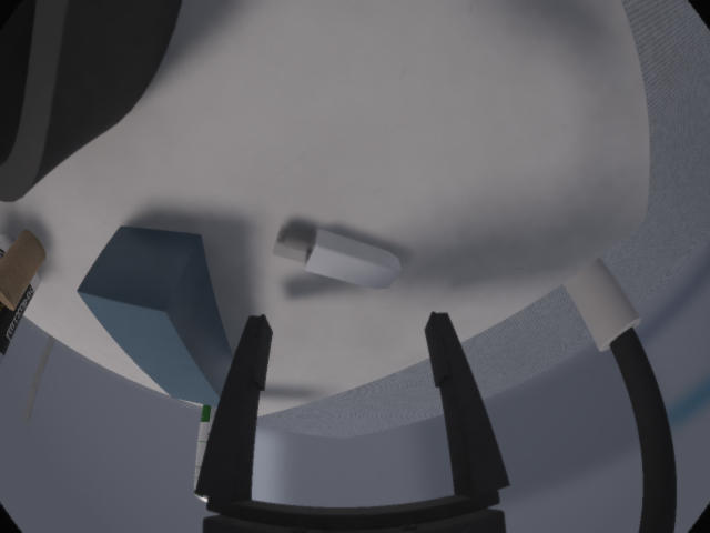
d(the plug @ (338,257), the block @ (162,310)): 72 mm.
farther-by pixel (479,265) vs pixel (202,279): 20 mm.
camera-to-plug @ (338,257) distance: 107 mm.
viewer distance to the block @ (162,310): 77 mm.
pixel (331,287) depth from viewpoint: 139 mm.
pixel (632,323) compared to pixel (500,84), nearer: Pixel (500,84).
